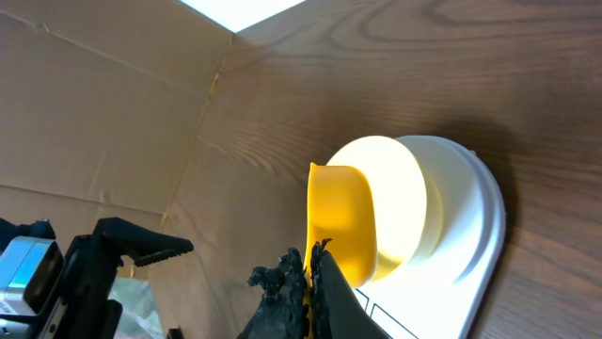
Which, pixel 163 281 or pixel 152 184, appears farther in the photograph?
pixel 152 184

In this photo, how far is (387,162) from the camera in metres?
0.241

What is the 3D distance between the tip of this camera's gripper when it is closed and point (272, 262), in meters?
0.376

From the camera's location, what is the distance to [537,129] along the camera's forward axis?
236 millimetres

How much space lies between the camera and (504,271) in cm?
22.5

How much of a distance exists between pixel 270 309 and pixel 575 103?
272 mm

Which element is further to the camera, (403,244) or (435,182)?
(435,182)

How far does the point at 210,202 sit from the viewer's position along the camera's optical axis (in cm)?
70.5

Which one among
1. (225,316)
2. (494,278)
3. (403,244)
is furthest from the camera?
(225,316)

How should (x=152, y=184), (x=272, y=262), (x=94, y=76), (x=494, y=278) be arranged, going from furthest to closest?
(x=152, y=184)
(x=94, y=76)
(x=272, y=262)
(x=494, y=278)

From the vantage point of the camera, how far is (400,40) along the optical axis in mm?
379

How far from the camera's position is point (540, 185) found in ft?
0.734

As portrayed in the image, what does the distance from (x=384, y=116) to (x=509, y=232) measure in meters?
0.184

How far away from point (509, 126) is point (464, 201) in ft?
0.272

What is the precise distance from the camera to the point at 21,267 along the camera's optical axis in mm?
198

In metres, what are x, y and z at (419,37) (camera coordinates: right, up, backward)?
(0.143, 0.153, -0.356)

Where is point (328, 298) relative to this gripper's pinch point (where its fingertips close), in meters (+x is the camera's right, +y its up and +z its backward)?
(0.007, 0.007, 0.029)

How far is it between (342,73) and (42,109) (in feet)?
2.440

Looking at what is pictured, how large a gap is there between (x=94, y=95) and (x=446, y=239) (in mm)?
883

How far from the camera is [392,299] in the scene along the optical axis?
264 mm

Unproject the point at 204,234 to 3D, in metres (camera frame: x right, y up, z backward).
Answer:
(-0.208, -0.147, -0.680)

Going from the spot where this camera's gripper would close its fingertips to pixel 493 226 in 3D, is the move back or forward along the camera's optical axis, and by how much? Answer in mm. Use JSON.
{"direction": "forward", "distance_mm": 124}

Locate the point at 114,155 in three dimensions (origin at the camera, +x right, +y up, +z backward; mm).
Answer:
(-507, 33, -837)

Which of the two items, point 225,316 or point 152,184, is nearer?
point 225,316

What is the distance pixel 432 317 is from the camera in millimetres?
235

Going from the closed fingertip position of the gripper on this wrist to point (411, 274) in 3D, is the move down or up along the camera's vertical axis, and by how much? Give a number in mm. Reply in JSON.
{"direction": "down", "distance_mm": 50}

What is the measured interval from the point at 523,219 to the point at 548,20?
169 millimetres
